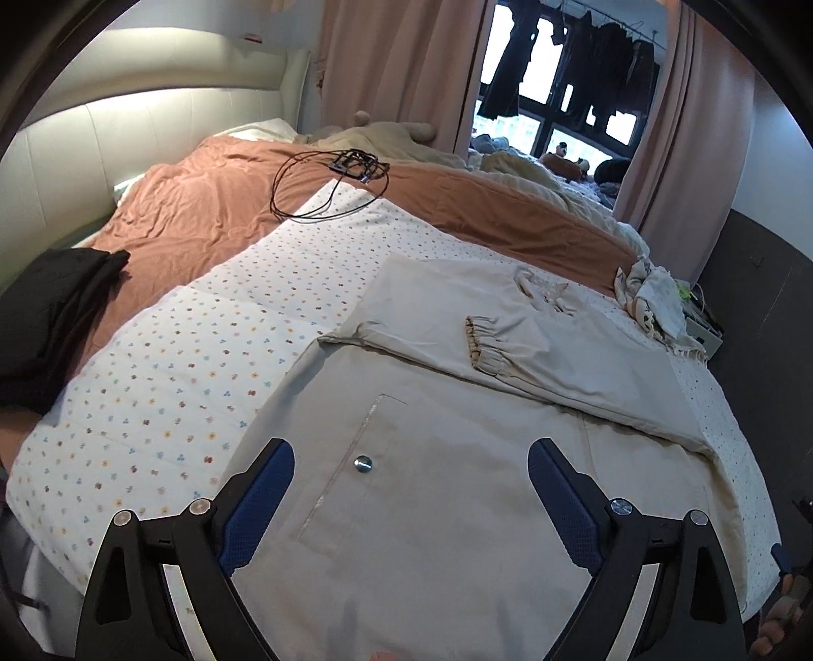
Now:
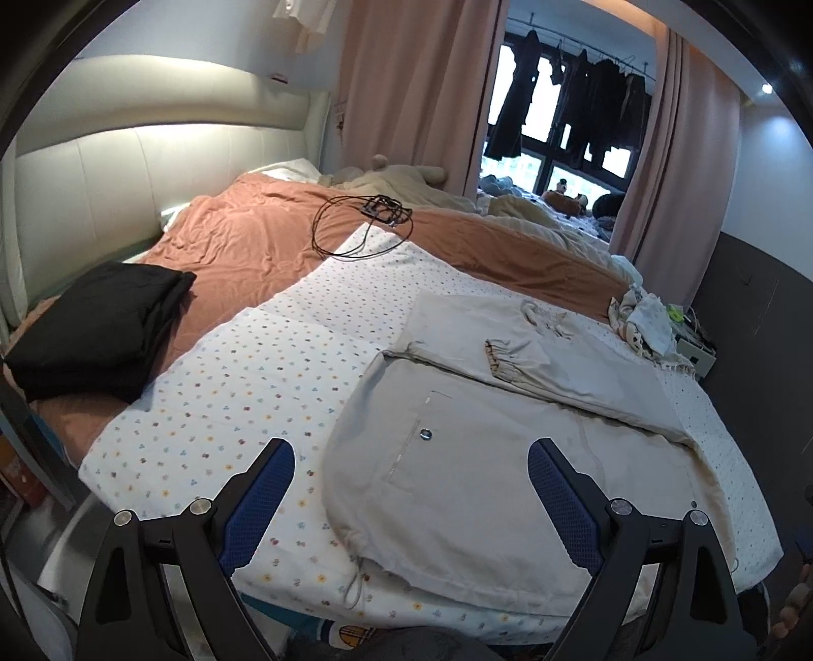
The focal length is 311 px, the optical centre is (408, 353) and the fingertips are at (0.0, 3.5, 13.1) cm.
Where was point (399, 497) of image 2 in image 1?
[312, 565]
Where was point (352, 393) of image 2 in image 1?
[268, 401]
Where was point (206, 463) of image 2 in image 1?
[98, 496]
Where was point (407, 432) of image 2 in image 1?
[336, 461]
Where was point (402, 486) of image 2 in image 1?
[318, 548]
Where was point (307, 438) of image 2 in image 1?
[207, 465]
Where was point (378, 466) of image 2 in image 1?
[285, 516]
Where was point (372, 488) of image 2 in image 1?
[271, 552]
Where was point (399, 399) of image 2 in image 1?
[333, 407]
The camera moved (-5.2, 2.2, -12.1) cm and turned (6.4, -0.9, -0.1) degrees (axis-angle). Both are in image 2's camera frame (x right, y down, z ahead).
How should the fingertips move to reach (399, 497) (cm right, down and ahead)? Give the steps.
In image 1: (312, 565)
Lens distortion: too large to triangulate
Estimated depth ≈ 26.4 cm
Right of the camera ≈ -0.8 cm
Down from the camera ≈ 13.2 cm
From the fingertips = (right, down, depth) - fingertips = (-0.8, 13.2, 26.4) - (0.0, 3.5, 13.1) = (-0.8, 9.7, 13.3) cm
Between the fingers? no
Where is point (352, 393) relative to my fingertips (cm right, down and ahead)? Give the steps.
In image 1: (268, 401)
Lens distortion: too large to triangulate
Estimated depth ≈ 36.0 cm
Right of the camera = (x - centre x) * depth / focal length = (352 - 408) * 36.0 / 311 = -6.5 cm
Down from the camera = (y - centre y) * depth / focal length = (393 - 353) * 36.0 / 311 = 4.6 cm
From the fingertips = (right, down, depth) - fingertips = (-6.5, 4.6, 36.0) - (0.0, 3.5, 13.1) = (-6.5, 1.1, 22.9) cm
Between the fingers? no
